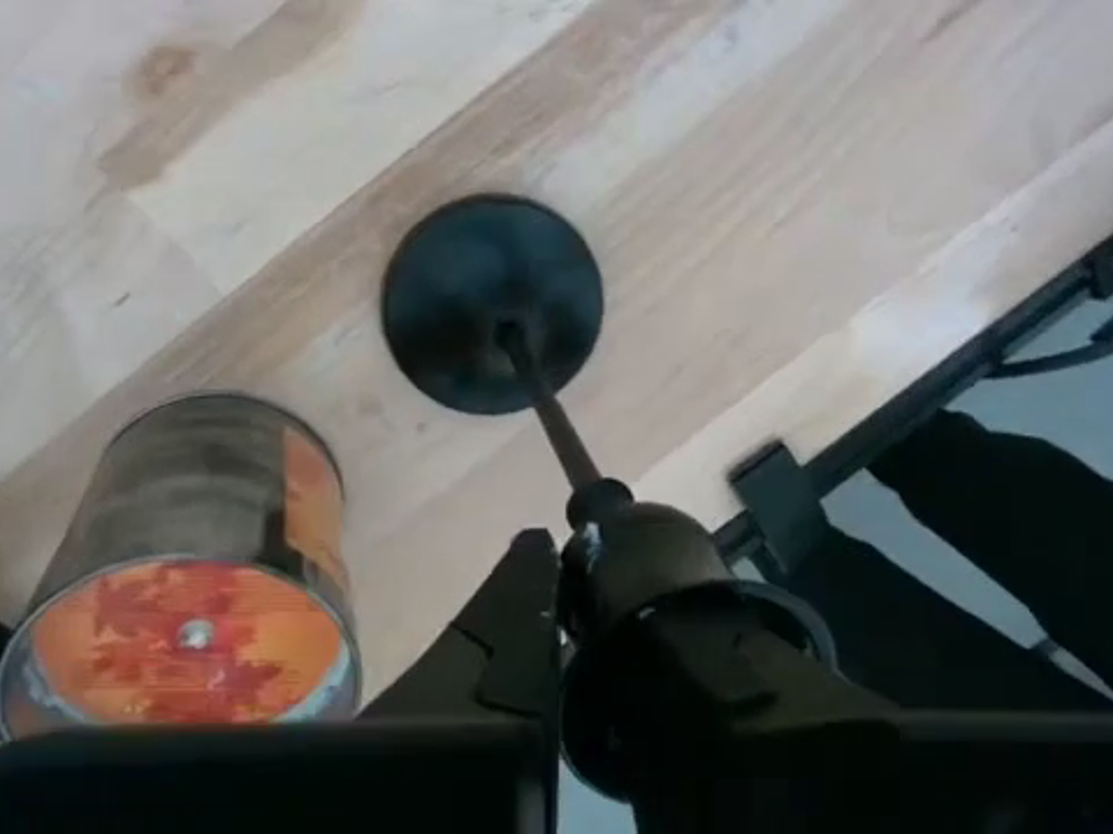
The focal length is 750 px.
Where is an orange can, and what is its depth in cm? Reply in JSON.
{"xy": [184, 628], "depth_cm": 18.0}
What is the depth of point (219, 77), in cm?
19.6
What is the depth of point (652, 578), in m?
0.085
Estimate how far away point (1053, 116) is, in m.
0.257
